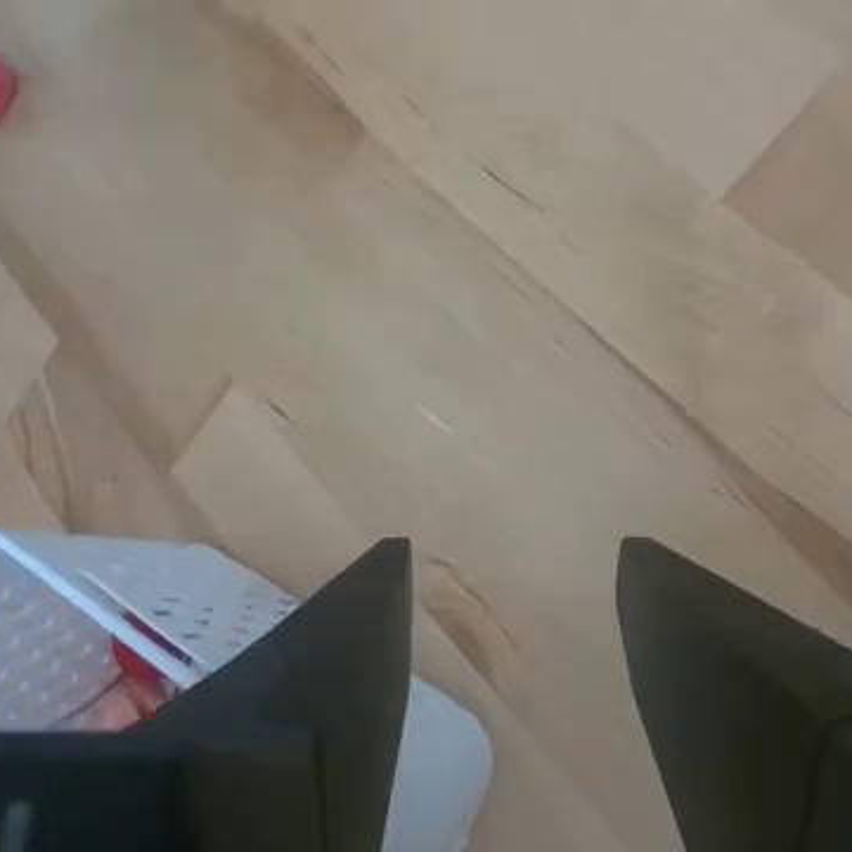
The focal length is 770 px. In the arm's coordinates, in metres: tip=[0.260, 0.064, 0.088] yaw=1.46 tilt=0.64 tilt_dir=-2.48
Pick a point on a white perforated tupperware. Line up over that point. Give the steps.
White perforated tupperware: at (60, 644)
Where the gripper would land: (677, 533)
Error right in the image ≈ -0.178 m
Error up in the image ≈ -0.037 m
Image right, in the arm's axes = (cos(yaw), sin(yaw)) = (cos(1.46), sin(1.46)) = (0.111, 0.994)
Image up, in the arm's axes = (-sin(yaw), cos(yaw)) = (-0.994, 0.111)
Move = error right × image right + error up × image up = -0.178 × (0.111, 0.994) + (-0.037) × (-0.994, 0.111) = (0.017, -0.181) m
Goal = tip + move = (0.260, 0.064) + (0.017, -0.181) = (0.277, -0.117) m
Distance to move = √(0.017² + (-0.181)²) = 0.182 m
Already lined up (within 0.02 m)? 0.182 ≥ 0.02, so no
